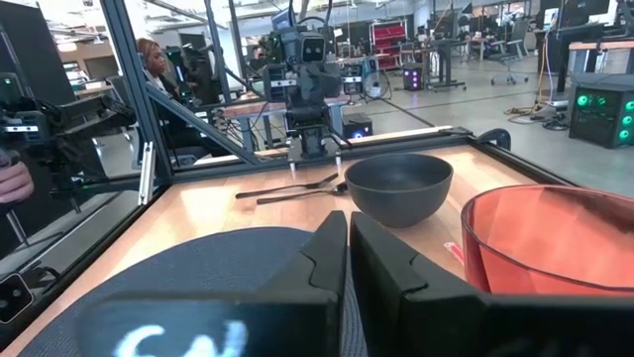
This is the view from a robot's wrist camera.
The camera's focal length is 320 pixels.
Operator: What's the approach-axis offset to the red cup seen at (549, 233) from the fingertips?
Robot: 6.6 centimetres more.
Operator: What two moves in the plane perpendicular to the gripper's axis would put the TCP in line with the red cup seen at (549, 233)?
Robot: The sideways and vertical offset from the gripper's axis to the red cup seen at (549, 233) is 12.5 centimetres right and 4.1 centimetres down.
